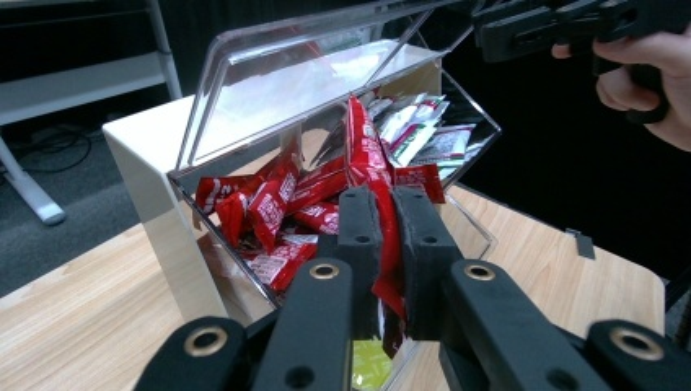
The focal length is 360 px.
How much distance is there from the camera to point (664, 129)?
0.256 metres

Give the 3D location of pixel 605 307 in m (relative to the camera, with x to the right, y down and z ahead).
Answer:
(0.311, 0.133, 0.420)

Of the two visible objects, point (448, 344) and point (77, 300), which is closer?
point (448, 344)

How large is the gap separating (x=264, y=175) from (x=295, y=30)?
10.7 centimetres

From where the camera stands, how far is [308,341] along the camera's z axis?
53 millimetres

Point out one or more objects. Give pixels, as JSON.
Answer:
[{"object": "thin red foil sachet", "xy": [375, 191]}]

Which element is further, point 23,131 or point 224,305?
point 23,131

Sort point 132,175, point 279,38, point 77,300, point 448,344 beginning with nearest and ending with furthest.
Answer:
point 448,344, point 279,38, point 132,175, point 77,300

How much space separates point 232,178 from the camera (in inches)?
7.89

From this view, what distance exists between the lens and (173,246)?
0.208 m

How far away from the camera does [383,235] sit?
0.092m

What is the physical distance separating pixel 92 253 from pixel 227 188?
0.348m

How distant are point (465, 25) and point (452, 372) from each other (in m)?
0.278

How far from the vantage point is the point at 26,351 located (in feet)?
1.103

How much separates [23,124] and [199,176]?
85.10 inches

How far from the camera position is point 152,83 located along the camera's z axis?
1765 mm

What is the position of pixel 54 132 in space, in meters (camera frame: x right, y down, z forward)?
(-1.477, -0.321, 1.780)

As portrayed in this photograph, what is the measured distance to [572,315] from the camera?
407 millimetres
